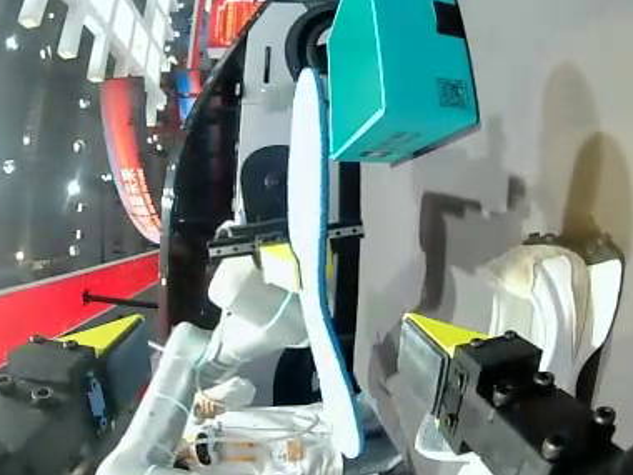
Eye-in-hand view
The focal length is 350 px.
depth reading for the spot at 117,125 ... 5.9 meters
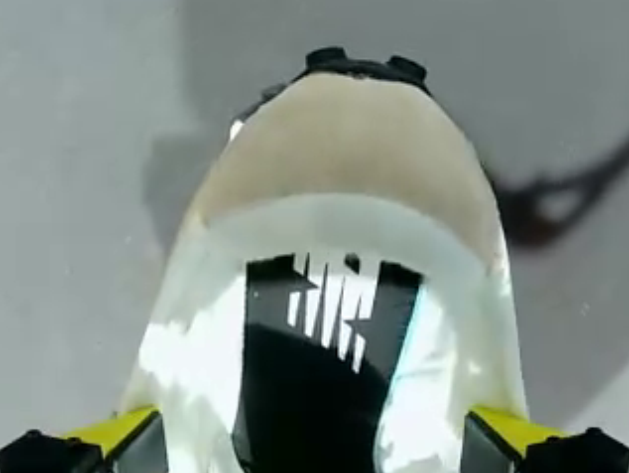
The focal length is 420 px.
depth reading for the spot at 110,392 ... 0.2 meters
